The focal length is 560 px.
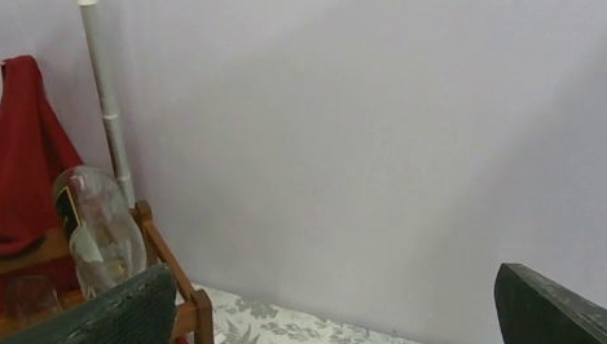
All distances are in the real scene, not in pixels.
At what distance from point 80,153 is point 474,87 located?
25.66 inches

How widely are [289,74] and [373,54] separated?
122mm

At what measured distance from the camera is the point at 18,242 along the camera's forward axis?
0.676 m

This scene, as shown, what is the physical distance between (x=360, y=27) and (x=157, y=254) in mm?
391

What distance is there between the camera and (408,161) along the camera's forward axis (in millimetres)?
786

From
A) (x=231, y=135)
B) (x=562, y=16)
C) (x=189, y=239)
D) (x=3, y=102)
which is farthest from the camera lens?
(x=189, y=239)

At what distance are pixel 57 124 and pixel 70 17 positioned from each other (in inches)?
6.54

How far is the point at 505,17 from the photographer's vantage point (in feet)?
2.148

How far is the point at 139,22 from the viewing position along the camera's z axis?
2.681 ft

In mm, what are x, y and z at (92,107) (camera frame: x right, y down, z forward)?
(-332, -100, 916)

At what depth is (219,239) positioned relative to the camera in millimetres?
976

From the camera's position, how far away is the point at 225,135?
86.3 centimetres

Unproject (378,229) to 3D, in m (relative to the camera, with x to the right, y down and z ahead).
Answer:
(0.117, 0.090, 0.860)

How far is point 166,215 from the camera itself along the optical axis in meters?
0.988

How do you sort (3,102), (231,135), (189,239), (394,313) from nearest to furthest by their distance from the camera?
(3,102)
(231,135)
(394,313)
(189,239)

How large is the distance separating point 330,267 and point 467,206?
0.846 ft

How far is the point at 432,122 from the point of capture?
2.449 ft

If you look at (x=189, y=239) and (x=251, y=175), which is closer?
(x=251, y=175)

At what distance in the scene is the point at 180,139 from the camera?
89.4 centimetres

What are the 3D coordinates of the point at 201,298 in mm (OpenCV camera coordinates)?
(-114, 143, 632)

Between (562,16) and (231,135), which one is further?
(231,135)

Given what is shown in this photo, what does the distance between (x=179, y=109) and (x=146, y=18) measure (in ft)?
0.446

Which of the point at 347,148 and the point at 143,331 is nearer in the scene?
the point at 143,331
